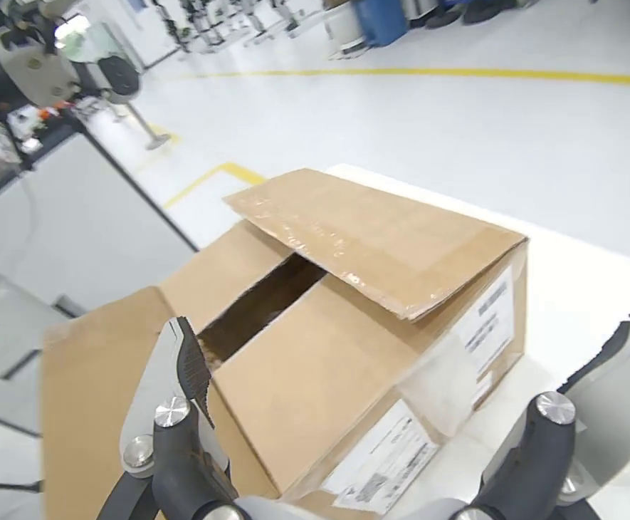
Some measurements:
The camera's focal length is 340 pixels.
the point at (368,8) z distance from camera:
310 cm
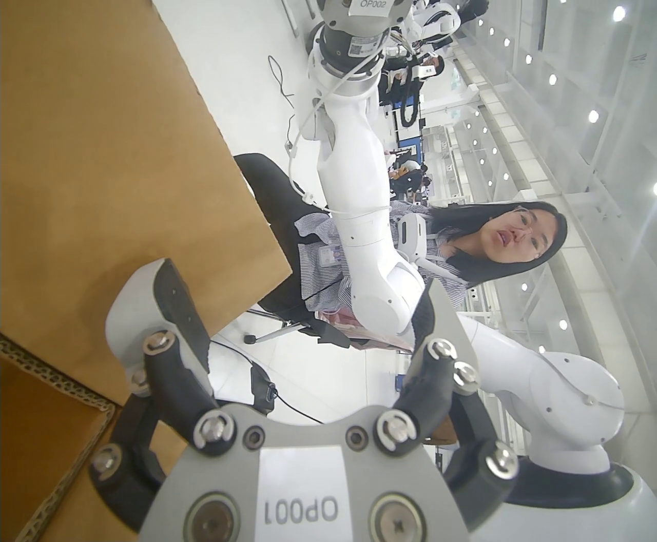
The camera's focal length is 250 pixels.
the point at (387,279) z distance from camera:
37 cm
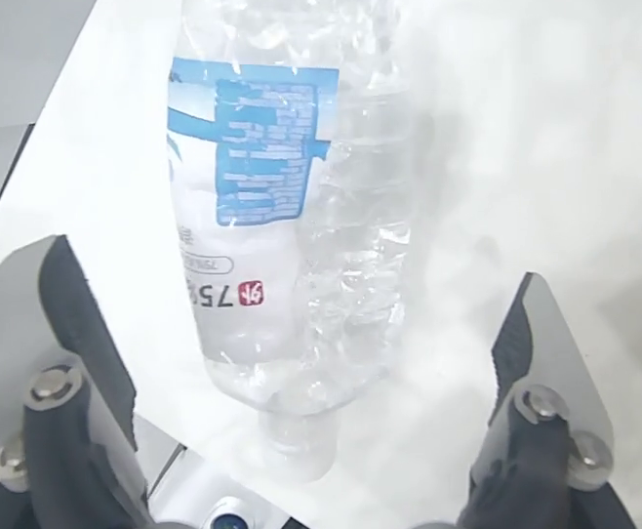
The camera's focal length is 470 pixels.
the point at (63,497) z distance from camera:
7 cm
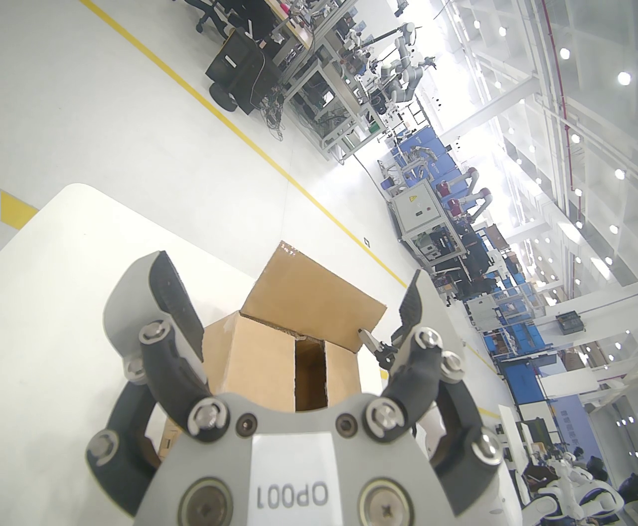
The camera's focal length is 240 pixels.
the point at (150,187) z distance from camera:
118 cm
